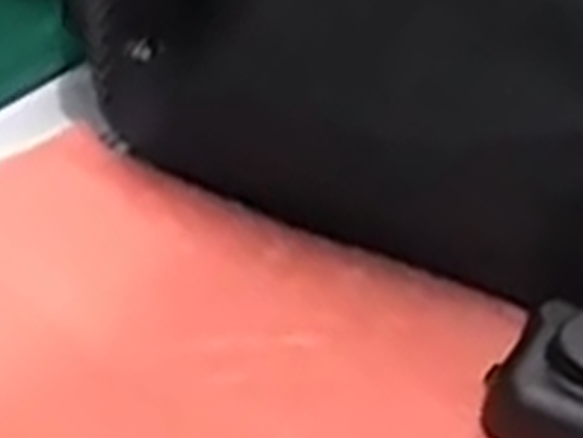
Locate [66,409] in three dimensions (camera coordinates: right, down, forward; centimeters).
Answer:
(-6.2, 5.2, 44.9)

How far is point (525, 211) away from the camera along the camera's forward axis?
1.589 ft

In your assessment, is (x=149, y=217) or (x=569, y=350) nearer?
(x=569, y=350)

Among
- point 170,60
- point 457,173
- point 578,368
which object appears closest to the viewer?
point 578,368

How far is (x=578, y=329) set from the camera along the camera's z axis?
44.5cm

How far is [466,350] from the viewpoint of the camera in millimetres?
477

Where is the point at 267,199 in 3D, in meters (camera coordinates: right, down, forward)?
(-0.008, -0.006, 0.524)

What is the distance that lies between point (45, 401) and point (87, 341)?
2.8cm

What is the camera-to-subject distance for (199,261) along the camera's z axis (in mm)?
507

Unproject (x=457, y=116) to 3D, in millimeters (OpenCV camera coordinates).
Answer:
(48, -30, 493)

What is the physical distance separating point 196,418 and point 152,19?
0.175 meters

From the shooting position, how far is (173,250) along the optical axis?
51.1 cm

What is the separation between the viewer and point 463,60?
0.499 m

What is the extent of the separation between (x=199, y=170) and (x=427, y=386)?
0.113 m

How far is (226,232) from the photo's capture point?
20.43 inches

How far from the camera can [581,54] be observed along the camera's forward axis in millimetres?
494

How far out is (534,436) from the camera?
44.0cm

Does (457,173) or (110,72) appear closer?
(457,173)

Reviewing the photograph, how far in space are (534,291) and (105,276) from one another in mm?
126

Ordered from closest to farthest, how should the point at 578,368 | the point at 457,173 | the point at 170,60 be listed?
the point at 578,368 → the point at 457,173 → the point at 170,60

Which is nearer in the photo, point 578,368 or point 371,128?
point 578,368

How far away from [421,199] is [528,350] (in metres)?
0.065

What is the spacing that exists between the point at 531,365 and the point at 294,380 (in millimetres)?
66
